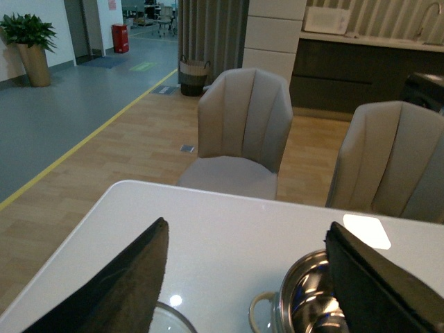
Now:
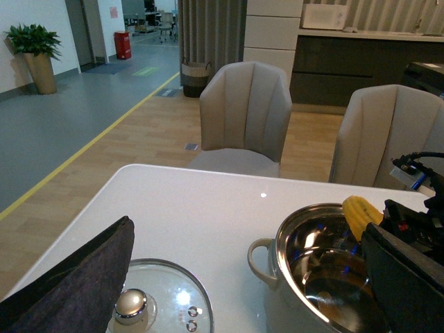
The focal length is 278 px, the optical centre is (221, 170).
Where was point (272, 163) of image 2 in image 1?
[271, 174]
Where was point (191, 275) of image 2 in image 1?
[185, 320]
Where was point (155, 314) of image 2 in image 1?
out of view
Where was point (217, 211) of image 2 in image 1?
[214, 240]
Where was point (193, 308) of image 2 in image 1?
out of view
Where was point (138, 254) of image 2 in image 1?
hidden
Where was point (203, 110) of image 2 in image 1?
[201, 117]
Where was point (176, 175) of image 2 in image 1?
[172, 195]
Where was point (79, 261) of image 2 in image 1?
on the gripper
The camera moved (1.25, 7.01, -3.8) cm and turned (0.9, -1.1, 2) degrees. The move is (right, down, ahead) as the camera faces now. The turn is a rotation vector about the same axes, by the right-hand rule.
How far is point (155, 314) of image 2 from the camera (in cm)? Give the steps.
In image 1: out of view, so can't triangulate
Depth ≈ 40.8 cm
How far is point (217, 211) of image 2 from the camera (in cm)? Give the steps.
In image 1: (214, 240)
Lens distortion: small
Corrected for the turn = (214, 240) rotated by (-0.9, 1.1, -2) degrees = (222, 245)
Disparity in y = 245 - 211 = 34 px
Pixels from centre = 245 - 170 = 75 px
Depth = (focal length * move down - pixels from centre * move ahead) / disparity = (278 * 7.01 - 75 * (-3.8)) / 34 = (1948.78 - (-285)) / 34 = 2233.78 / 34 = 65.7 cm
